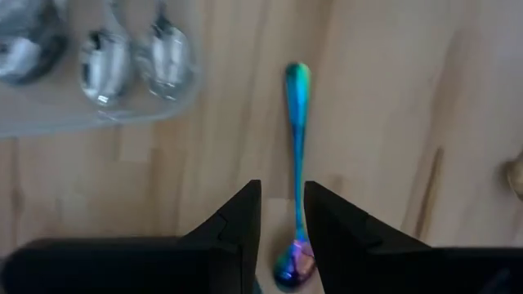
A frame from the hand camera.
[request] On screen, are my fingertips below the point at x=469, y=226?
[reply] No.
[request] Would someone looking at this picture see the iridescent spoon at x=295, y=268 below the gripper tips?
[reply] Yes.
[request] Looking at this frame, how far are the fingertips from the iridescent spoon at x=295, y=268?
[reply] Roughly 6 in.
